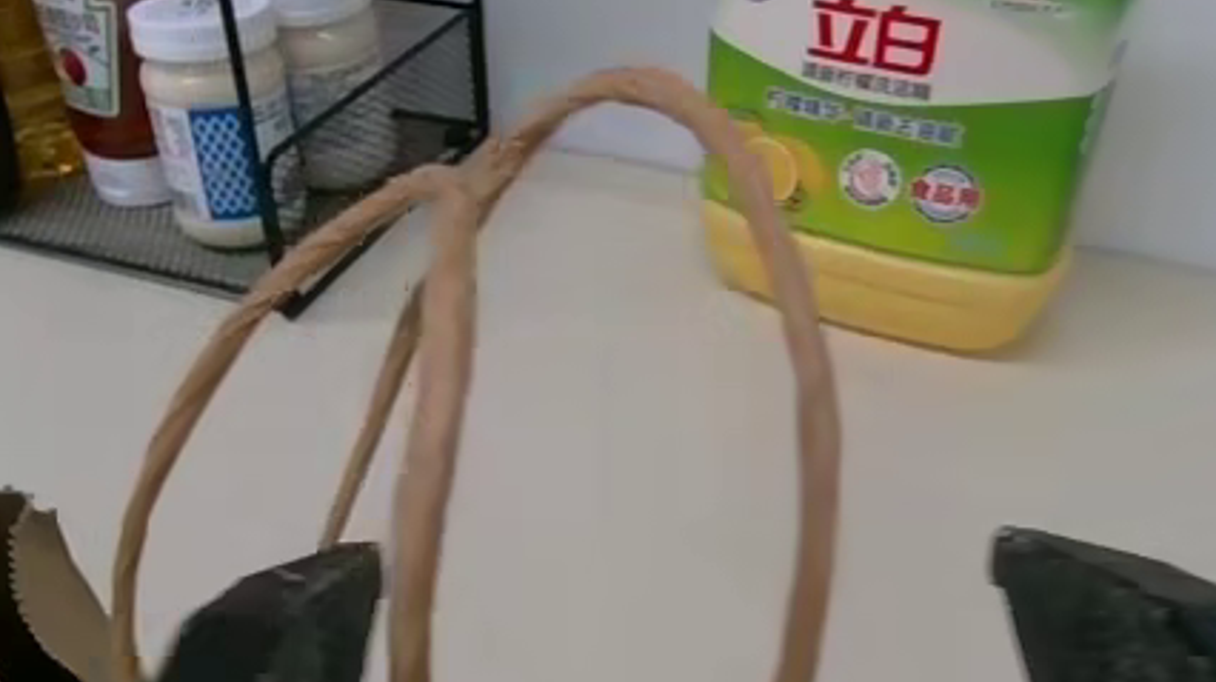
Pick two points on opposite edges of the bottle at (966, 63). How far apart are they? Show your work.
Real size ~ 14.9 cm
Opposite edges: (711, 48), (1115, 72)
Size in the image = sqrt((1115 - 711)**2 + (72 - 48)**2) = 405 px
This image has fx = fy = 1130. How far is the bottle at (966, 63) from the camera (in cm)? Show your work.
Distance = focal length * real size / size in the image = 1130 * 14.9 / 405 = 41.6 cm
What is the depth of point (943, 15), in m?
0.39
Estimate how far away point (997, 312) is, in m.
0.45
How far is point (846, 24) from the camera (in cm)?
40.9
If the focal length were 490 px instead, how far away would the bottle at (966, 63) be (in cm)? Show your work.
Distance = focal length * real size / size in the image = 490 * 14.9 / 405 = 18.0 cm
